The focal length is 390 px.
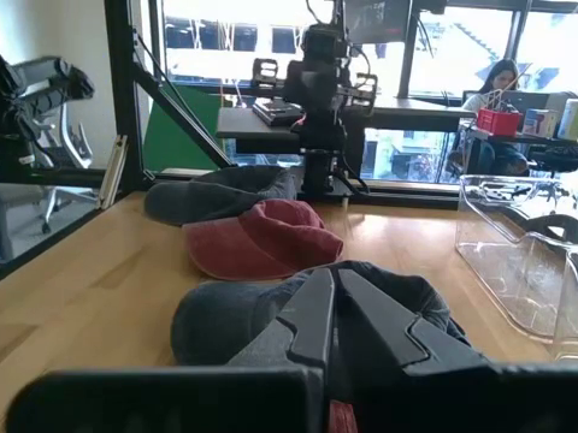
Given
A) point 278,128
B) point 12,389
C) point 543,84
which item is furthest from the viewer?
point 543,84

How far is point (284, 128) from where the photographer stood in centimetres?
113.6

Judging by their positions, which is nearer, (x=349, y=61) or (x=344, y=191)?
(x=349, y=61)

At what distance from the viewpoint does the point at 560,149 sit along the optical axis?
2.521m

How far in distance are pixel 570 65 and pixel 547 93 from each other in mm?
1158

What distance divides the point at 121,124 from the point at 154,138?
0.513ft

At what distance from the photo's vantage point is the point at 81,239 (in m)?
0.574

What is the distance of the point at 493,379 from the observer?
36 millimetres

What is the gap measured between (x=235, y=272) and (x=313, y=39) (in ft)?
1.109

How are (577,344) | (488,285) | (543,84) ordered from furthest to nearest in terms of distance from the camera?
(543,84) → (488,285) → (577,344)

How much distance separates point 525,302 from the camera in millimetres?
442

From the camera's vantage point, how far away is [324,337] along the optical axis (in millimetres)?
67

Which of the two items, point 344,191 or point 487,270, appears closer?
point 487,270

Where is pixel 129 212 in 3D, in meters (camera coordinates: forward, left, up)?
(0.686, 0.276, 0.007)

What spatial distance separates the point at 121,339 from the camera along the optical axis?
1.207 feet

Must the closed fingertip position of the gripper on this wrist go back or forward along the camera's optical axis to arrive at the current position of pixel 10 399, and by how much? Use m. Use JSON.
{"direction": "forward", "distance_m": 0.189}

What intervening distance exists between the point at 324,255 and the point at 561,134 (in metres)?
2.491

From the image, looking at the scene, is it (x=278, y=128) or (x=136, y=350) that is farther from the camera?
(x=278, y=128)

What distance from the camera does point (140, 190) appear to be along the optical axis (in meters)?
0.811

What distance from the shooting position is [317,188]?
0.754 m

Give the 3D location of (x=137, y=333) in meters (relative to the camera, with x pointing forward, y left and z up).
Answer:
(0.376, 0.144, -0.112)

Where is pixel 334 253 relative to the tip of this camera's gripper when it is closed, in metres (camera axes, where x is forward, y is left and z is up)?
(0.368, -0.041, -0.026)

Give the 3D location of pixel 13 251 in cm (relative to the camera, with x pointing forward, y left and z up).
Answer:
(51.9, 36.0, -4.7)

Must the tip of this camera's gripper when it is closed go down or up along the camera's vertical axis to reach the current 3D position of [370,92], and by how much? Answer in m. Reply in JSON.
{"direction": "up", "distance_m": 0.204}

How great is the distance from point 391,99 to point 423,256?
40.25 inches

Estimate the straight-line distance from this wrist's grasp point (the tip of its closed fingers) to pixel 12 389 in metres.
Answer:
0.324

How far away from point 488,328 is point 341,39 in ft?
1.374
